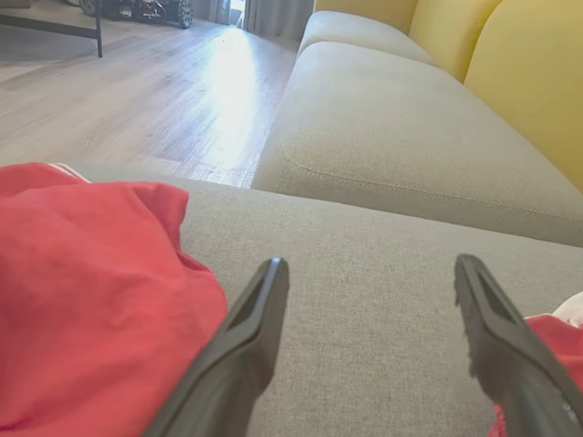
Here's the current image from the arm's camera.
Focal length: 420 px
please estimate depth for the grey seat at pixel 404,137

66.7 centimetres

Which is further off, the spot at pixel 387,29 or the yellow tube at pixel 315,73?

yellow tube not found

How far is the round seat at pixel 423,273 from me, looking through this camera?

not visible

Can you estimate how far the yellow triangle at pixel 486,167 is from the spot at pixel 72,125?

not in view

